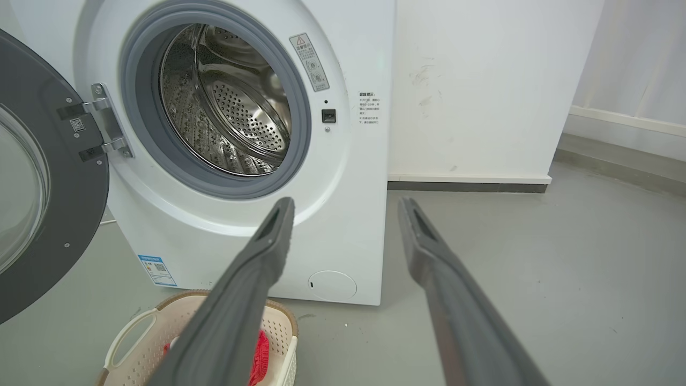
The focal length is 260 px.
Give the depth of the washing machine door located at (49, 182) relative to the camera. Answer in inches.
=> It's about 15.7 in away.
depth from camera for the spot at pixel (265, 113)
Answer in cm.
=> The spot at pixel (265, 113) sits about 83.5 cm away.
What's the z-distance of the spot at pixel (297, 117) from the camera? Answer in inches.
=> Roughly 17.1 in.
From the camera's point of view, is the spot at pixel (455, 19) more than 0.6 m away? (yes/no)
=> Yes.
